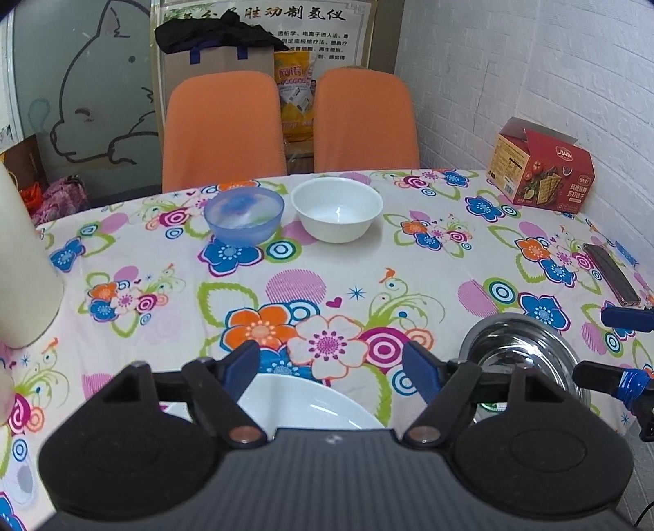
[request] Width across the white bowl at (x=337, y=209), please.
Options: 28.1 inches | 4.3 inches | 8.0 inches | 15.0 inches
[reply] 4.3 inches
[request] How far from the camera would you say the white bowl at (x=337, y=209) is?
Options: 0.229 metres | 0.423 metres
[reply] 0.423 metres
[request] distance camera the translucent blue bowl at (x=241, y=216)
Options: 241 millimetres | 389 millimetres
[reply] 389 millimetres
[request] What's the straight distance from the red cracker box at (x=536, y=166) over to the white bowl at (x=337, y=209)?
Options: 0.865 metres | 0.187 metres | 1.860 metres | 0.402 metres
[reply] 0.402 metres
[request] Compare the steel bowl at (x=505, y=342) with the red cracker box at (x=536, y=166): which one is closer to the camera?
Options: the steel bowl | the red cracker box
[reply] the steel bowl
